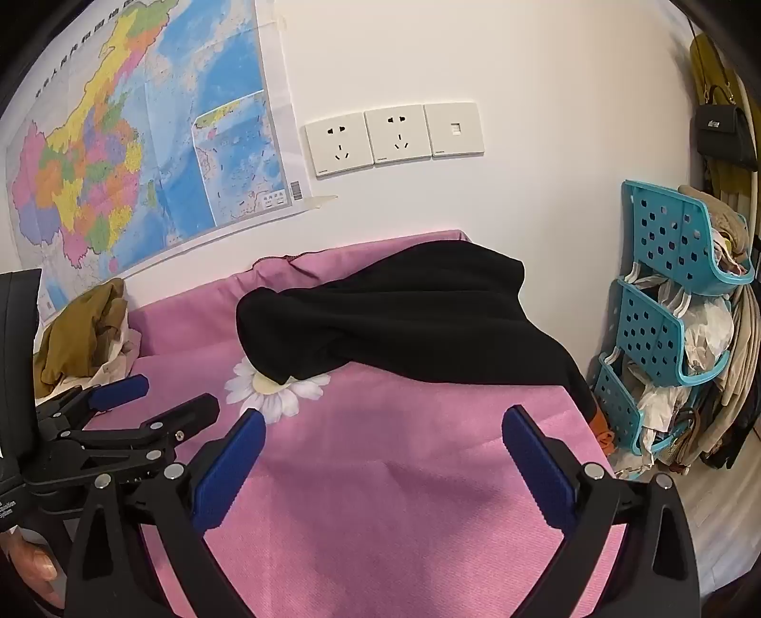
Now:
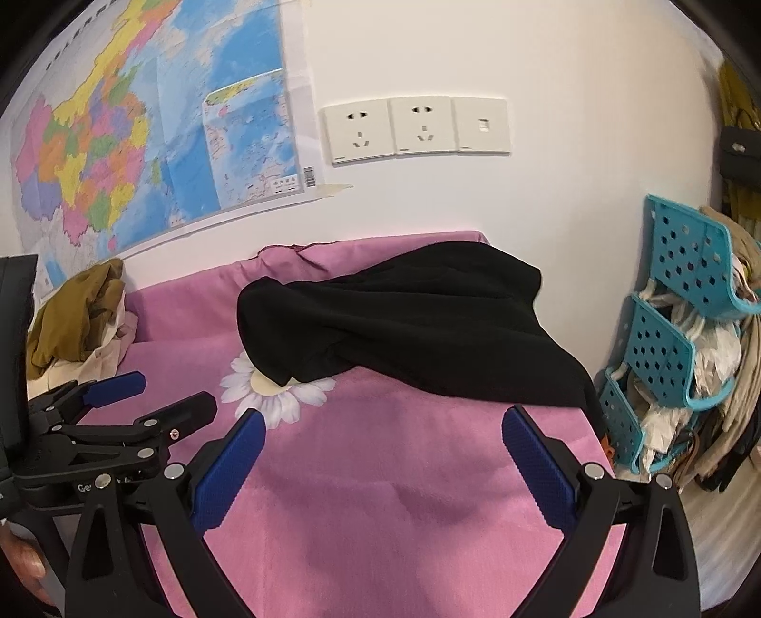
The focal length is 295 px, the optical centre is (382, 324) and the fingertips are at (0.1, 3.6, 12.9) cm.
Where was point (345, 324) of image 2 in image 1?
[337, 323]
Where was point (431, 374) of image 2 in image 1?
[420, 364]
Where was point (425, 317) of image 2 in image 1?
[412, 313]
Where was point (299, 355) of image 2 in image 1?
[297, 355]
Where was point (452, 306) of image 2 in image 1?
[437, 301]
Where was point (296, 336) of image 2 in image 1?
[293, 338]
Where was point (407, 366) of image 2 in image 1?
[397, 359]
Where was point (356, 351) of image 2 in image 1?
[349, 348]
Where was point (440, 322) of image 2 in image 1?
[426, 316]
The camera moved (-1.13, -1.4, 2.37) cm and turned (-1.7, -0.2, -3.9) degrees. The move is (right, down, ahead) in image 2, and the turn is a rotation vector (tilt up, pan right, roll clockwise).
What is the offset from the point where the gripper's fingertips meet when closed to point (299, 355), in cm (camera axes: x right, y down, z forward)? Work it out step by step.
Same point in image 1: (297, 355)
Lens distortion: small
Without the rotation = (297, 355) rotated by (1.7, 0.2, 3.9) degrees = (297, 340)
Shift in y = 340 - 355 = -15 px
Pixels from centre = 340 - 324 = 16 px
Depth = (focal length × move down - pixels from centre × move ahead) / shift = (295 × (-1.4) - 16 × 2.37) / (-15) = (-413 - 37.92) / (-15) = -450.92 / (-15) = 30.1 cm
Right of the camera ≈ -8.7 cm
Down from the camera ≈ 3.3 cm
From the fingertips = (right, down, depth) - fingertips = (-8.7, 3.3, 30.1) - (0.1, 3.6, 12.9) = (-8.8, -0.3, 17.2) cm
Between the fingers? no
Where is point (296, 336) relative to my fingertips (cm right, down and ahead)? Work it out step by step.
Same point in image 1: (293, 338)
Lens distortion: small
Without the rotation = (293, 338) rotated by (1.7, 0.2, 3.9) degrees = (294, 323)
Shift in y = 323 - 336 = -13 px
Pixels from centre = 323 - 324 = -1 px
Depth = (focal length × move down - pixels from centre × move ahead) / shift = (295 × (-1.4) - (-1) × 2.37) / (-13) = (-413 - (-2.37)) / (-13) = -410.63 / (-13) = 31.6 cm
Right of the camera ≈ -9.5 cm
Down from the camera ≈ 1.4 cm
From the fingertips = (right, down, depth) - fingertips = (-9.5, 1.4, 31.6) - (0.1, 3.6, 12.9) = (-9.6, -2.2, 18.7) cm
Between the fingers? no
